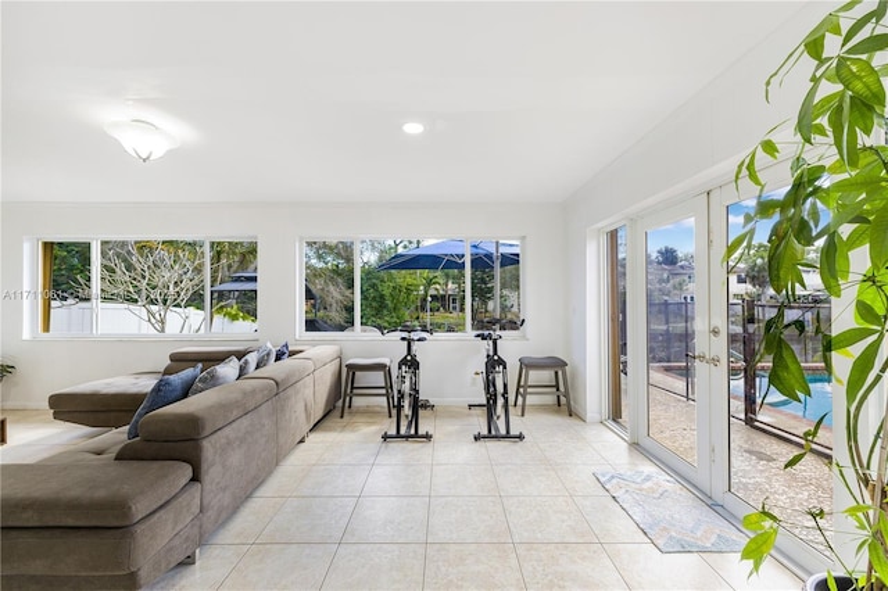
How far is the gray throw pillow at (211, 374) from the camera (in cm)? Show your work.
Edges: (188, 393), (240, 365)
True size: about 38.4 cm
Size in pixels = sqrt((240 - 188)^2 + (393 - 365)^2) = 59 px
Focal length: about 400 px
Distance = focal length * true size / size in pixels = 400 * 38.4 / 59 = 260.3 cm
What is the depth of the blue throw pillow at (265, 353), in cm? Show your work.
Edges: (267, 341), (265, 366)
True size: about 22.1 cm
Size in pixels = sqrt((267 - 265)^2 + (366 - 341)^2) = 25 px
Distance = focal length * true size / size in pixels = 400 * 22.1 / 25 = 353.6 cm
